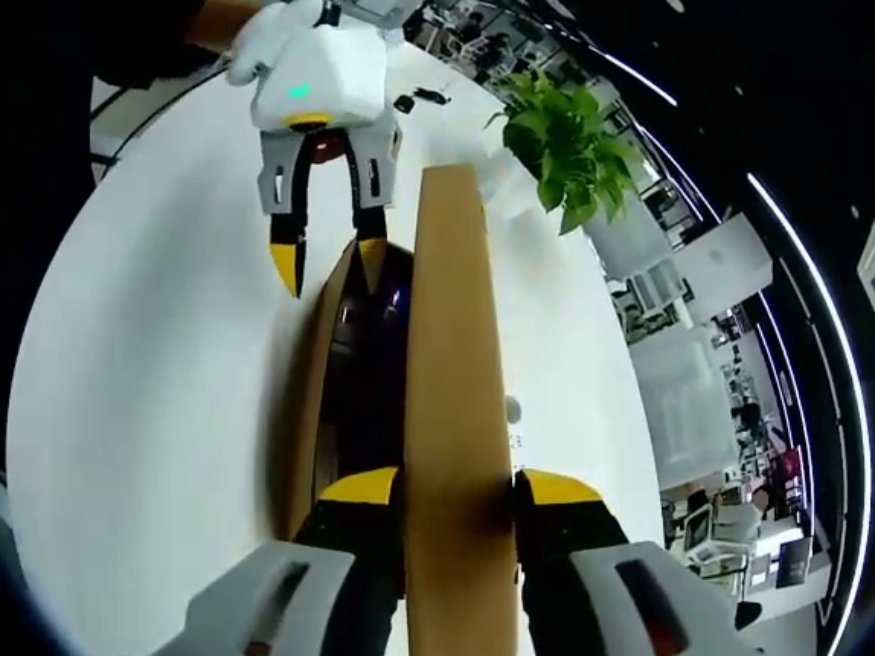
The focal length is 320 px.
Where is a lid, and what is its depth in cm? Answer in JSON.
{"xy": [455, 337], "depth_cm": 14.1}
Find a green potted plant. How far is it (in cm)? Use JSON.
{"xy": [569, 147], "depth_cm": 48.8}
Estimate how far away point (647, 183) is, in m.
4.826
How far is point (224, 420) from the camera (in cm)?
21.6
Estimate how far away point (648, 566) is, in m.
0.045
